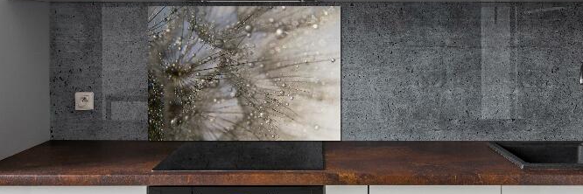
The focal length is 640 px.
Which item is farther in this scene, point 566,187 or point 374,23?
point 374,23

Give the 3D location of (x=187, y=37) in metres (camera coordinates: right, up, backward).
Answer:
(-0.40, 0.23, -2.49)

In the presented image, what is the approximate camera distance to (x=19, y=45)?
2.27m

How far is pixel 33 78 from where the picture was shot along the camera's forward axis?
2406 mm

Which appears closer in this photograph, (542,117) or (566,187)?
(566,187)

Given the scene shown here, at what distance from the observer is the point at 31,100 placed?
2.38 meters

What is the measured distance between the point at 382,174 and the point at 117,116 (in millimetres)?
1197

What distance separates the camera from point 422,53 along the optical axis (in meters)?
2.46

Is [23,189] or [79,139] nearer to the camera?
[23,189]

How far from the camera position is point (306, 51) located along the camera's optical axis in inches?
96.8

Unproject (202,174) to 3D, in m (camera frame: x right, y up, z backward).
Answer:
(-0.25, -0.22, -1.85)

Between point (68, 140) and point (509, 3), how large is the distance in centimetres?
181

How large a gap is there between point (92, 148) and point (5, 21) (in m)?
0.53

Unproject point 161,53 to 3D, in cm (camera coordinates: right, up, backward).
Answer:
(-51, 17, -250)

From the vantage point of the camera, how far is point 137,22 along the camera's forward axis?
2.51m

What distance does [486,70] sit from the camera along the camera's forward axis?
2.45 m

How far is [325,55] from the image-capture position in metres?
2.46

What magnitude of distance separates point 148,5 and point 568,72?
65.4 inches

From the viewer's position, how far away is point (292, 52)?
2.46 metres

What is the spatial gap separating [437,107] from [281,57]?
644mm

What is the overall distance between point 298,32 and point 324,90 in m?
0.25
